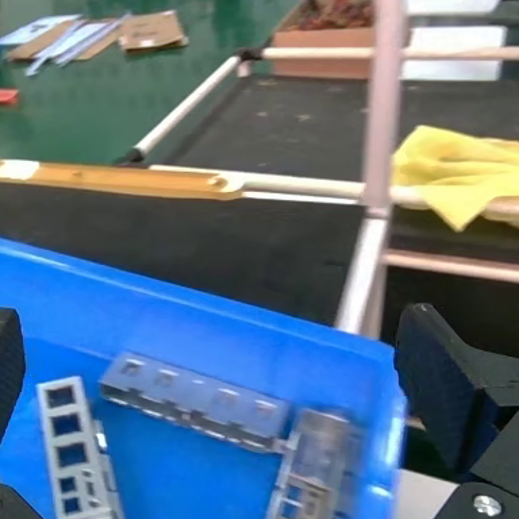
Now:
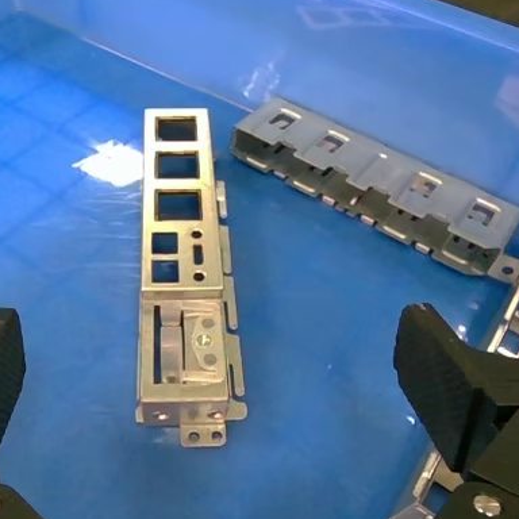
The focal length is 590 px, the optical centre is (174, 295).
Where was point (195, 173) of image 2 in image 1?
[79, 428]
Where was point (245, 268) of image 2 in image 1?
[123, 480]
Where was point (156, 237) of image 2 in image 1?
[61, 481]
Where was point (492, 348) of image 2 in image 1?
[277, 506]
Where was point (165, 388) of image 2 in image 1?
out of view
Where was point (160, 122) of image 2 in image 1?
[48, 393]
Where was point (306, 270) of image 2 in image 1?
[163, 473]
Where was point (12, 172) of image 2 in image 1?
out of view
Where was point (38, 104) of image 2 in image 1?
out of view
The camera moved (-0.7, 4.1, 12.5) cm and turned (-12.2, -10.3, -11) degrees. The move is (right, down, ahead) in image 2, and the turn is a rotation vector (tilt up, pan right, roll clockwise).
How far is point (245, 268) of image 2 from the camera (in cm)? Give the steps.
Same point in image 1: (123, 480)
Lens distortion: small
With the camera's turn undone = (123, 480) rotated by (12.2, 10.3, 11) degrees = (208, 346)
Parallax in y = 346 - 268 = 78 px
Pixels from centre = 346 - 295 = 51 px
Depth = (focal length * move down - pixels from centre * move ahead) / parallax = (590 * 4.1 - 51 * 12.5) / 78 = (2419 - 637.5) / 78 = 1781.5 / 78 = 22.8 cm
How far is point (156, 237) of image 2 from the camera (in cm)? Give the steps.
Same point in image 1: (61, 481)
Lens distortion: small
With the camera's turn undone = (61, 481) rotated by (12.2, 10.3, 11) degrees = (151, 334)
Parallax in y = 334 - 237 = 97 px
Pixels from centre = 334 - 295 = 39 px
Depth = (focal length * move down - pixels from centre * move ahead) / parallax = (590 * 4.1 - 39 * 12.5) / 97 = (2419 - 487.5) / 97 = 1931.5 / 97 = 19.9 cm
